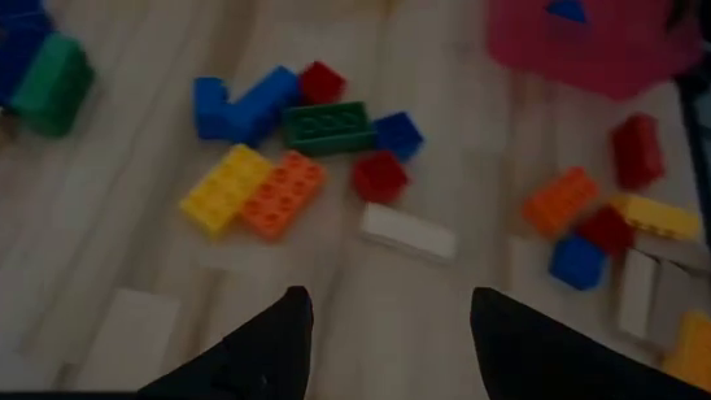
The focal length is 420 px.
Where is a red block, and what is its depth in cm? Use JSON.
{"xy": [638, 160], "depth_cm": 37.1}
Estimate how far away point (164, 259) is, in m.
0.283
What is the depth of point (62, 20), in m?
0.336
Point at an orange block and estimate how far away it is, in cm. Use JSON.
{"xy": [291, 187], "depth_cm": 30.0}
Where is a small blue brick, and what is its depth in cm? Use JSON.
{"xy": [400, 138], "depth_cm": 33.1}
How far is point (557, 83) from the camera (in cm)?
42.3
